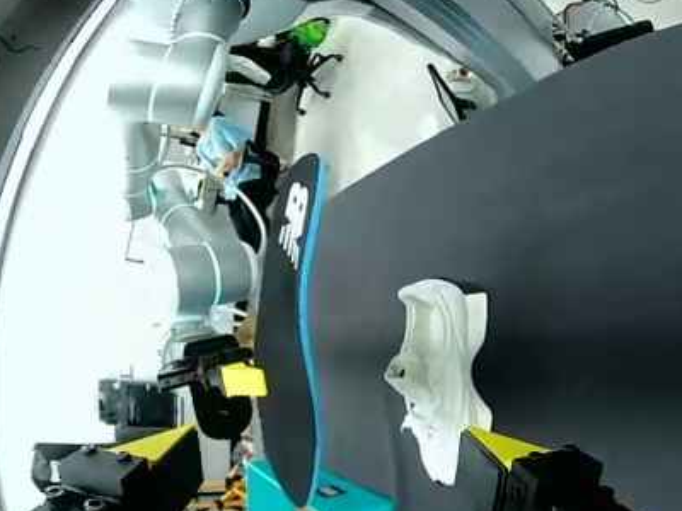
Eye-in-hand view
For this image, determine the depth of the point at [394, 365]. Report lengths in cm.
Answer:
Looks like 43.4 cm.
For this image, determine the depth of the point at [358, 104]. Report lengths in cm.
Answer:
Looks like 237.9 cm.
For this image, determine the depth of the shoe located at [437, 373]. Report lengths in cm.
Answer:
Looks like 41.1 cm.
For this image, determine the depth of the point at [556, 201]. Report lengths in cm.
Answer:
Looks like 41.6 cm.
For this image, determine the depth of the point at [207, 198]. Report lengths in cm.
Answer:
Looks like 267.6 cm.
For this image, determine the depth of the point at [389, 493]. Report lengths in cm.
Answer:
Looks like 53.3 cm.
